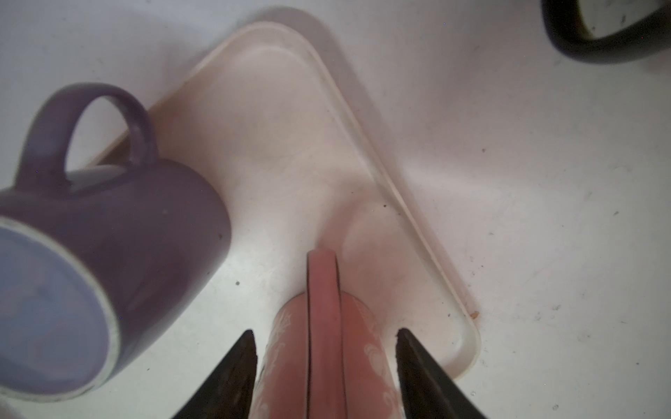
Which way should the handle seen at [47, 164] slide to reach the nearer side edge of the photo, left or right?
left
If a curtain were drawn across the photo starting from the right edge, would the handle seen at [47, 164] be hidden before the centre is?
no
